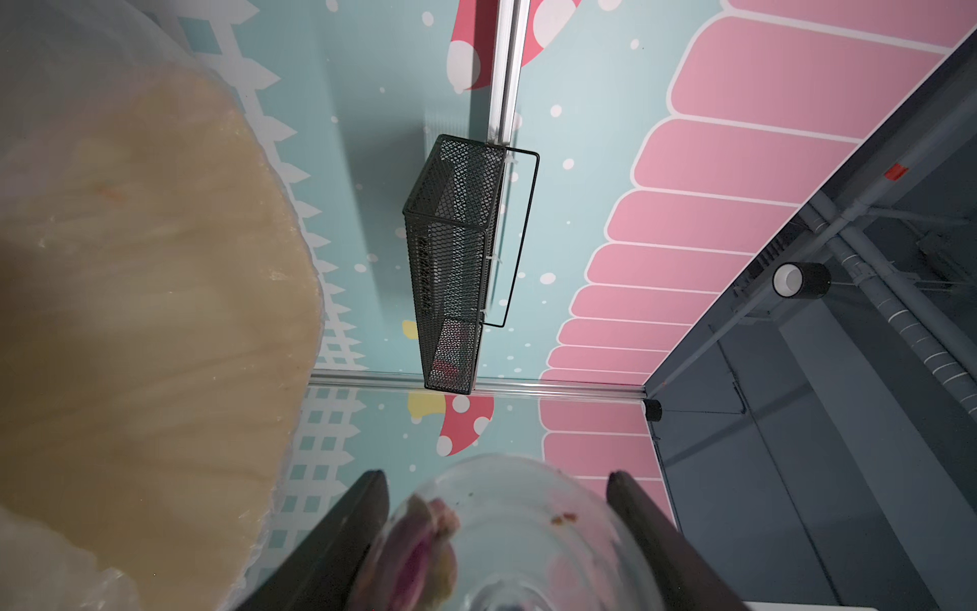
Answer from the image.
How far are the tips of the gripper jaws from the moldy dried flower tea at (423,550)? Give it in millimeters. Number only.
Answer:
26
